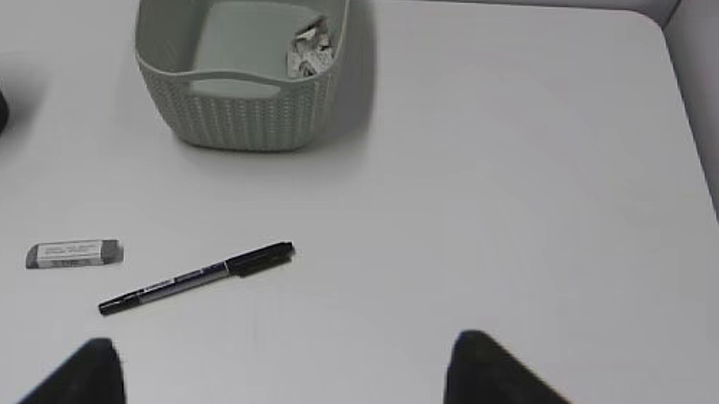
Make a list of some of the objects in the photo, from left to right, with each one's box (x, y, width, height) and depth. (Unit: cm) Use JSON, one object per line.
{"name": "small gray eraser", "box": [24, 240, 100, 29], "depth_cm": 49.0}
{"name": "black marker pen", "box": [99, 242, 196, 73], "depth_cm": 48.9}
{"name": "crumpled paper", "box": [286, 16, 49, 62], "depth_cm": 59.8}

